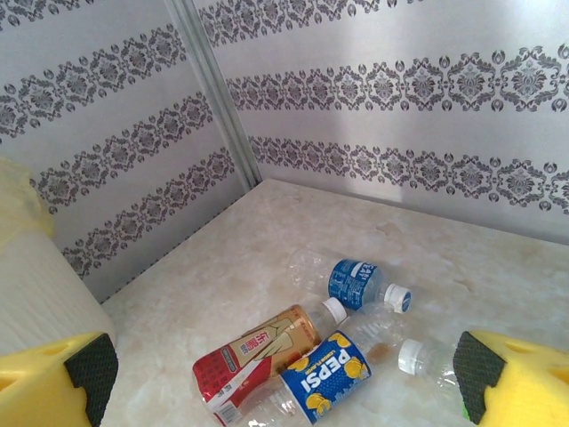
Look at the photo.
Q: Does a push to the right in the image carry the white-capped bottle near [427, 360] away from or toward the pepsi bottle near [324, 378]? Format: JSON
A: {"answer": "away from"}
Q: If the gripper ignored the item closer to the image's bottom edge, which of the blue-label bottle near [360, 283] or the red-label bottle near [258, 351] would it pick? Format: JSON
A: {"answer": "the blue-label bottle"}
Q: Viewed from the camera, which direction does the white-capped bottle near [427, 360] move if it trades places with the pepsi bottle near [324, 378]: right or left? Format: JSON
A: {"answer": "left"}
